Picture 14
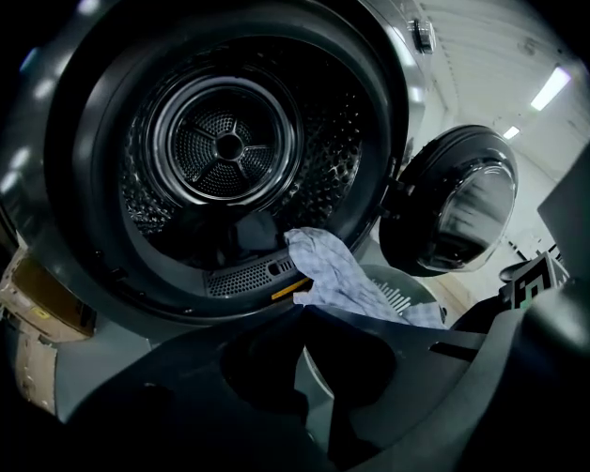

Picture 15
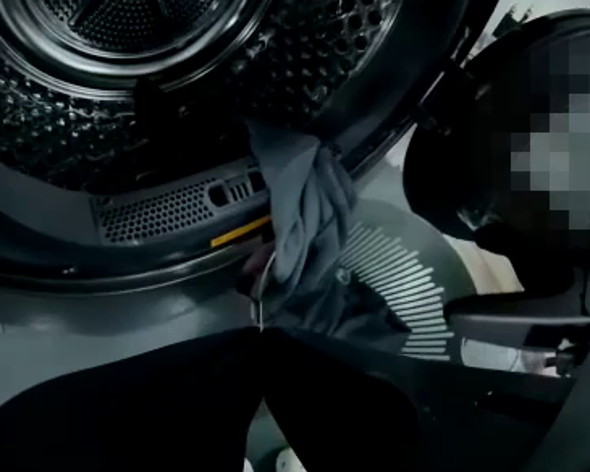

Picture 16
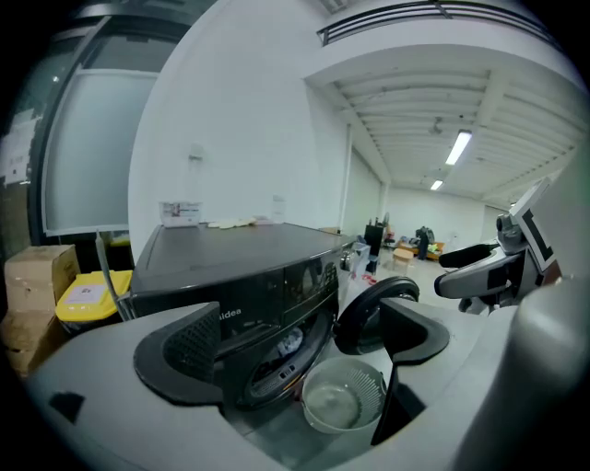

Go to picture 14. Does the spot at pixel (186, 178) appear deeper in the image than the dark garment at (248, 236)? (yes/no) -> Yes.
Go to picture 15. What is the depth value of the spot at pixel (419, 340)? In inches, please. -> 17.4in or so.
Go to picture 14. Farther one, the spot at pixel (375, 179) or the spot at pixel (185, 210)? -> Looks like the spot at pixel (185, 210).
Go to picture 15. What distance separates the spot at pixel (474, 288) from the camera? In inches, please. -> Maybe 14.4in.
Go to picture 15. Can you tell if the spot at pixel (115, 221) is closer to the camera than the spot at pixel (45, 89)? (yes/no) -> Yes.
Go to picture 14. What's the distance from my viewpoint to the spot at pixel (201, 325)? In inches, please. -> Close to 7.5in.
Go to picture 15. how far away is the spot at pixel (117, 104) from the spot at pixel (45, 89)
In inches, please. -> It comes to 5.8in.
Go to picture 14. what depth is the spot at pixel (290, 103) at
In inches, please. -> About 16.3in.
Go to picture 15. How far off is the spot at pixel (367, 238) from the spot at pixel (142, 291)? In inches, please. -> Best guess: 15.0in.
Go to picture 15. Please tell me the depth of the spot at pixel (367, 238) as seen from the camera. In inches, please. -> I'd estimate 18.1in.
